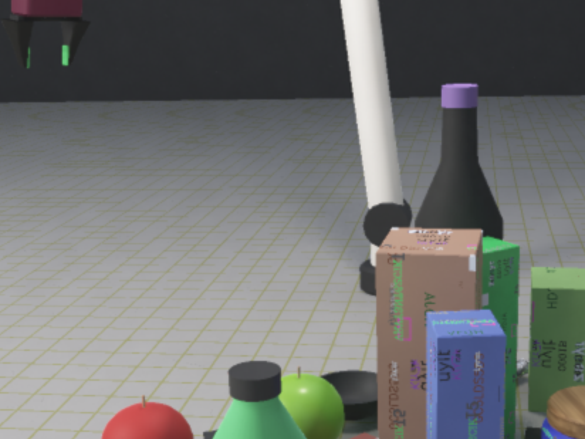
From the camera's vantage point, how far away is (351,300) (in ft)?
4.069

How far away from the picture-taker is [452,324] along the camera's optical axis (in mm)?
571

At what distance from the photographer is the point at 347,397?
926 millimetres

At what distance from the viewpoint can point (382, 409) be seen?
682mm

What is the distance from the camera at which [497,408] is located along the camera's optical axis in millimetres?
561

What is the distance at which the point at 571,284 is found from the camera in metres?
0.866

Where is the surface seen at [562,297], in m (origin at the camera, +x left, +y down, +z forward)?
(-0.241, 0.069, 0.859)

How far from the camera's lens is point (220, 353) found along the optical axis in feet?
3.522

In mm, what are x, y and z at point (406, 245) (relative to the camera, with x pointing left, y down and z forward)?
(-79, 18, 673)

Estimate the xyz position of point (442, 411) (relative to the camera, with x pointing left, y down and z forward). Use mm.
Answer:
(-87, 112, 561)

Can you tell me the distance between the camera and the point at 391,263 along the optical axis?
656mm

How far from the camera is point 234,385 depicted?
1.782 feet
